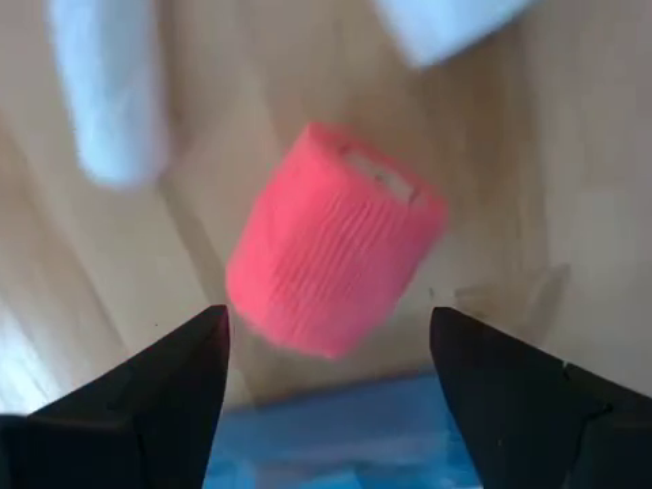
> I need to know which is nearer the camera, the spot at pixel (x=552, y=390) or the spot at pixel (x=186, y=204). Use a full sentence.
Between the spot at pixel (x=552, y=390) and the spot at pixel (x=186, y=204), the one that comes first in depth is the spot at pixel (x=552, y=390).
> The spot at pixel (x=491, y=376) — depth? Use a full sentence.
Relative to the camera, the spot at pixel (x=491, y=376) sits at a depth of 0.081 meters.
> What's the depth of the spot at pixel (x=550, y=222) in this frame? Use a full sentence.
The spot at pixel (x=550, y=222) is at a depth of 0.192 meters.
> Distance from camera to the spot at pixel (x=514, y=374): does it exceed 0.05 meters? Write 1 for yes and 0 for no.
1
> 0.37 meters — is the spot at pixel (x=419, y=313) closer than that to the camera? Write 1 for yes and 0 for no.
1
